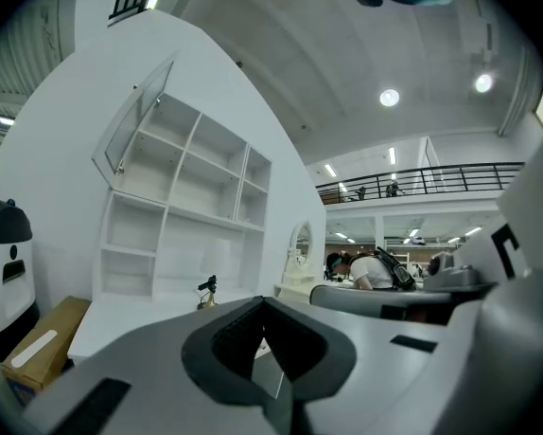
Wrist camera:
(1) Based on this photo, what's the distance between the lamp at <211, 286> and the spot at <200, 242> (inches)? No need to be exact. Return JSON.
Solution: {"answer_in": 17}
(2) Based on this photo, what's the distance between the spot at <163, 217> and the spot at <263, 127> (inches)? No need to be exact. Return JSON.
Solution: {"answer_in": 63}
(3) Based on this photo, what's the distance between the spot at <313, 199> and the spot at <156, 147> (inches)? No need to be exact. Return JSON.
Solution: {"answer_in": 90}
(4) Based on this photo, what's the distance between the spot at <313, 202> and the spot at <233, 243> (inches)? No need to be exact. Return JSON.
Solution: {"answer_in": 67}
(5) depth of the spot at <156, 147>
Give it in inches. No need to be exact. Return JSON.
Solution: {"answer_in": 26}
